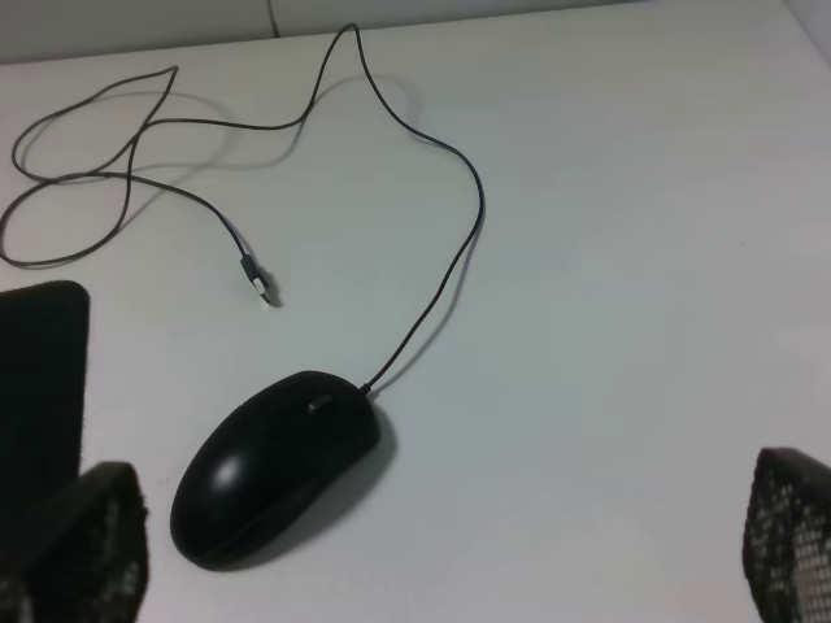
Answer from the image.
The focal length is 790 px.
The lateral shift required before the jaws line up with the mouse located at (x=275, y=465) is 0.062 m left.
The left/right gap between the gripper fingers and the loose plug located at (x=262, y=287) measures 0.085 m left.
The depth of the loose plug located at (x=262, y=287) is 0.472 m.
